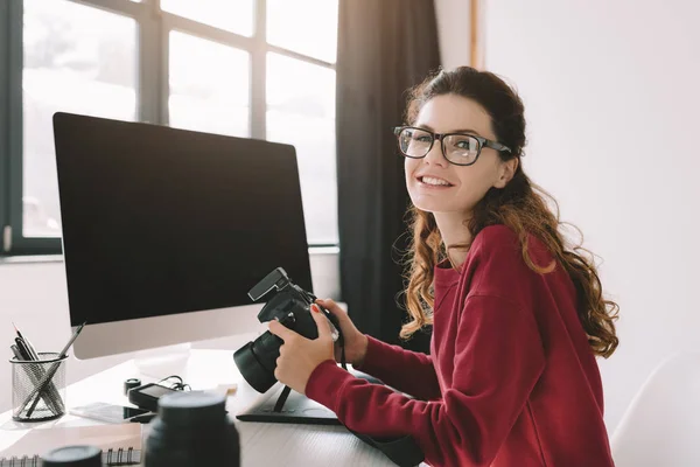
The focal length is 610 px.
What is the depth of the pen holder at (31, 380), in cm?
93.7
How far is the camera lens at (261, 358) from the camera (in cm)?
96.1
